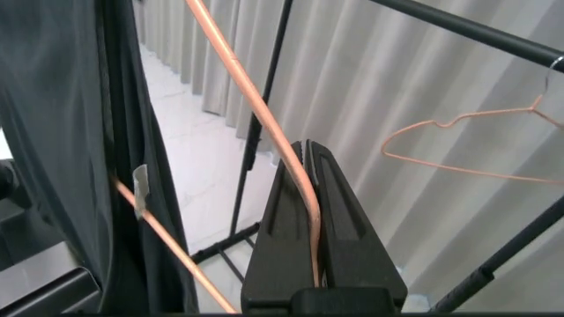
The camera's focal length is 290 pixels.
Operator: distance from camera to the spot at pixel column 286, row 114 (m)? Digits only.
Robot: 1.658
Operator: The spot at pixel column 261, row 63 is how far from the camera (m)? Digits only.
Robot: 1.661
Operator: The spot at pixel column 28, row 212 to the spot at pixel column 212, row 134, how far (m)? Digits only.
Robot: 1.573
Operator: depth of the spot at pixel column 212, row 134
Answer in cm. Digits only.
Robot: 195.8
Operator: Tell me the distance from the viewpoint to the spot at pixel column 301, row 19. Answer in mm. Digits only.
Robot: 1400
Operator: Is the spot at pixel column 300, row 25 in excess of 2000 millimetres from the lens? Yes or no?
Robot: No.
